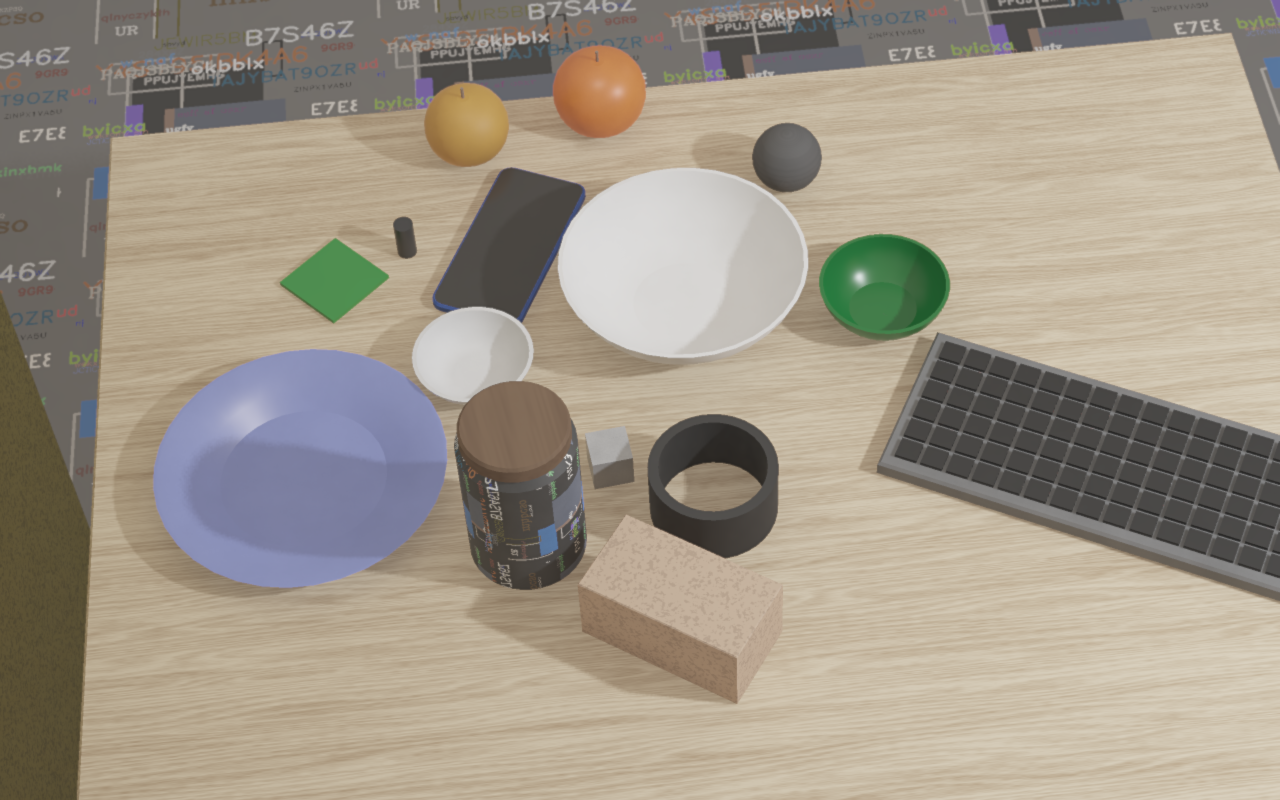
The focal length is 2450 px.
(1) What distance is there between the spot at pixel (1250, 418) and the keyboard at (1093, 462)? Give it in metres. Format: JSON
Solution: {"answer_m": 0.13}
(2) What's the range from the camera to the tile at (334, 280)? Give it in metres. Format: JSON
Solution: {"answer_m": 1.87}
(3) How far does the spot at pixel (1250, 418) lie from the point of view of this shot? Give it in metres. Format: JSON
Solution: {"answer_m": 1.76}
(4) Tell me how far into the scene the keyboard at (1093, 462) sits, measured from the camera. Give it in metres. Format: JSON
Solution: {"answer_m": 1.73}
(5) Depth estimate for the bowl at (471, 352), please. Give it in metres. Format: JSON
Solution: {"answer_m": 1.82}
(6) Taking depth into account, what's the distance between the bowl at (471, 352) and the tile at (334, 280)? Give it in metres. Format: JSON
Solution: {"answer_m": 0.13}
(7) does the spot at pixel (1275, 753) sit further than 3 meters away from the lens
Format: JSON
Solution: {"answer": false}
(8) Is the spot at pixel (663, 80) farther from the camera than the spot at pixel (388, 171)? Format: JSON
Solution: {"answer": true}
